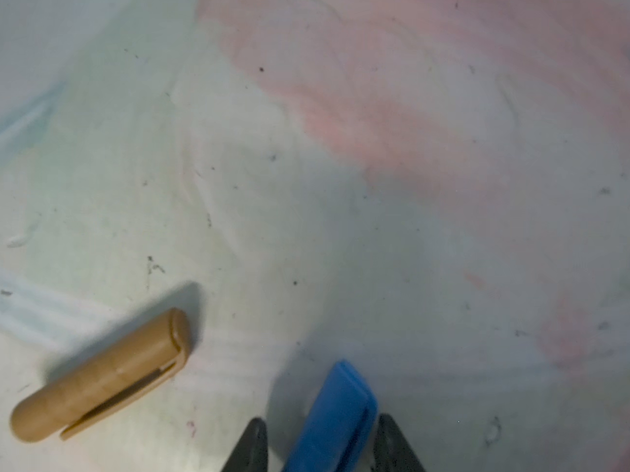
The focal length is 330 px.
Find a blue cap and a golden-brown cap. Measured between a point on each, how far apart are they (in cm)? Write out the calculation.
Blue cap: at (326, 452), depth ≈ 8.6 cm
Golden-brown cap: at (102, 381), depth ≈ 9.6 cm
Difference across the image ≈ 6.7 cm
Depth difference = 9.6 − 8.6 = 1.0 cm
Distance = √(difference across the image² + depth difference²) = √(6.7² + 1.0²) = 6.8 cm
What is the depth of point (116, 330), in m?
0.105
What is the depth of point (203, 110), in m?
0.105
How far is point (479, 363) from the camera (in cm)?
9.4
